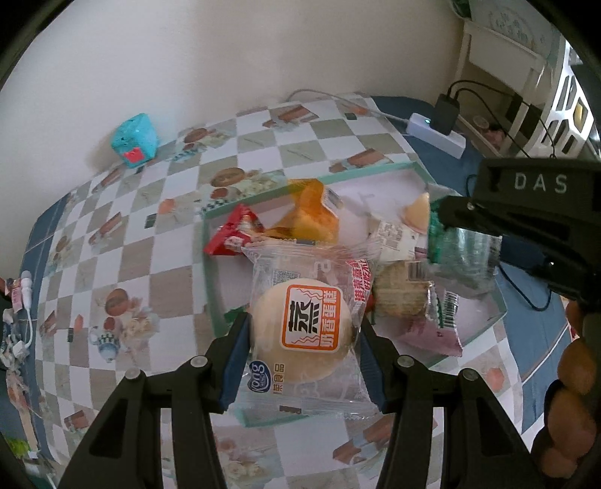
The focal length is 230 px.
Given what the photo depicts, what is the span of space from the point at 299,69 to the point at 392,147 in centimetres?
25.4

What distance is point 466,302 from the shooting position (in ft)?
0.691

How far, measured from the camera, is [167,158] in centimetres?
36.4

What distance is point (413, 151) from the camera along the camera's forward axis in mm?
323

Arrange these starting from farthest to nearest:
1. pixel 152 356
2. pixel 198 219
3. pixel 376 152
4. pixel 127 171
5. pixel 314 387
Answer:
1. pixel 127 171
2. pixel 376 152
3. pixel 198 219
4. pixel 152 356
5. pixel 314 387

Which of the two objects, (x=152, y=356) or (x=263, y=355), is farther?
(x=152, y=356)

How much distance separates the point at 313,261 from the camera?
4.50 inches

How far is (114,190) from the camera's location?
13.62 inches

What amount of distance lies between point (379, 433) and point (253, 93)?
576 mm

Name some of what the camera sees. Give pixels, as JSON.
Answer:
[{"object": "clear-wrapped steamed cake", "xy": [304, 331]}]

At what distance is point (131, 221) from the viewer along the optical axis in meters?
0.299

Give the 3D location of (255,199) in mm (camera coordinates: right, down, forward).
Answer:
(-51, -69, 261)

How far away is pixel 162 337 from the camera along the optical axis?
218mm

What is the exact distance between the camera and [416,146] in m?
0.334

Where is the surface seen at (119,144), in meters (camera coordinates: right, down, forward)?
(-0.345, -0.218, 0.300)

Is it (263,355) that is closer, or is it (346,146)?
(263,355)

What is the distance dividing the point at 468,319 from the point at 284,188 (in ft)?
0.860

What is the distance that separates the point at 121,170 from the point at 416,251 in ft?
1.884
